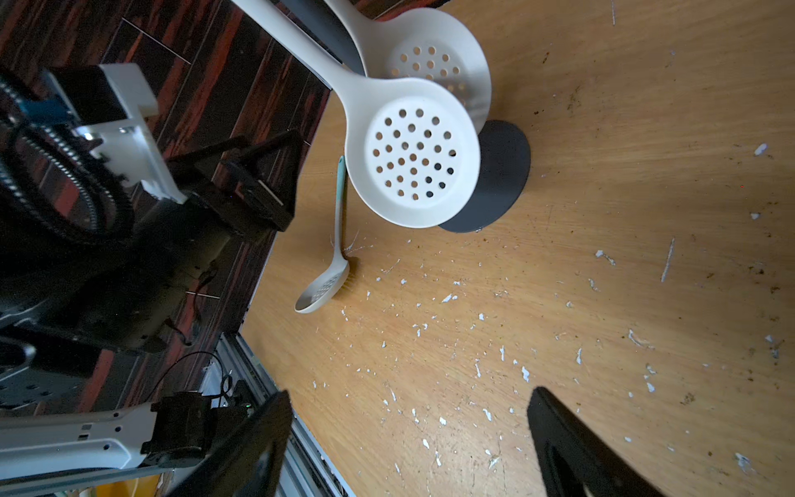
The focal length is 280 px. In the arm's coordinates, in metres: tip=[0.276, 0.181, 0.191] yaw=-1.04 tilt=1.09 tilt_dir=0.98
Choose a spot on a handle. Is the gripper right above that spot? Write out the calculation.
Handle: pixel (340, 76)
Going straight down, the gripper lands at: (552, 400)
Gap right in the image ≈ -0.043 m
Gap up in the image ≈ 0.184 m
Image right, in the arm's axes = (cos(yaw), sin(yaw)) = (cos(-1.04), sin(-1.04)) = (0.506, -0.862)
Image up, in the arm's axes = (-sin(yaw), cos(yaw)) = (0.862, 0.506)
Move = gap right × image right + gap up × image up = -0.043 × (0.506, -0.862) + 0.184 × (0.862, 0.506) = (0.137, 0.130) m
Goal = tip + move = (0.276, 0.181) + (0.137, 0.130) = (0.413, 0.311) m
Length of the move = √(0.137² + 0.130²) = 0.189 m
Lined up (within 0.02 m)? 0.189 ≥ 0.02, so no
